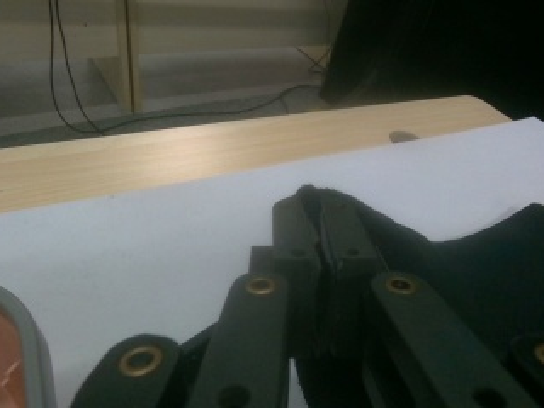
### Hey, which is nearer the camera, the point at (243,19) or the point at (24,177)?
I'd say the point at (24,177).

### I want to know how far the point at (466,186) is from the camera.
That's 38.4 cm.

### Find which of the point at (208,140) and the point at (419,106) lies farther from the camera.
The point at (419,106).

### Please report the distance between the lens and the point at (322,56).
About 219.8 cm.

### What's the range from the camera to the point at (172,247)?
Roughly 25.5 cm.

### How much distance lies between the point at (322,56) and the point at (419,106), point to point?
approx 180.9 cm

